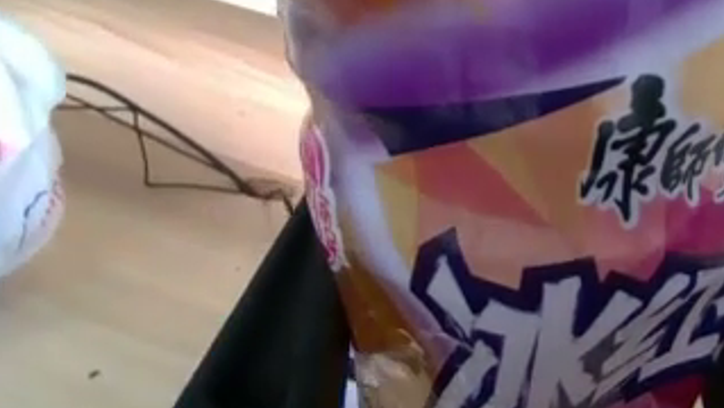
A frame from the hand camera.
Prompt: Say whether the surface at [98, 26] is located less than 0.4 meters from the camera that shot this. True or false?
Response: false

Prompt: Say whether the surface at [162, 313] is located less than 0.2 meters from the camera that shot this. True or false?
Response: false

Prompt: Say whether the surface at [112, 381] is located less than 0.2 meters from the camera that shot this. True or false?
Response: false

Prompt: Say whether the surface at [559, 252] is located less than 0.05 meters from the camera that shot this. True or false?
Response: false

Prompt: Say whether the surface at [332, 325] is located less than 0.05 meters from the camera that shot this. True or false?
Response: false

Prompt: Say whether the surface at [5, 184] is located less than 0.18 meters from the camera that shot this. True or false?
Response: false

